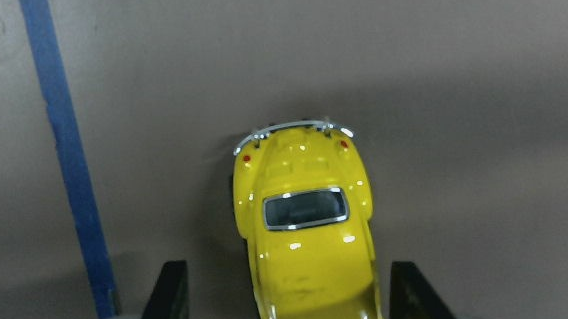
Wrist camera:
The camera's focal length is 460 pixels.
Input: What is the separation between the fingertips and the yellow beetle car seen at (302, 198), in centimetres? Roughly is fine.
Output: Distance is 4 cm.
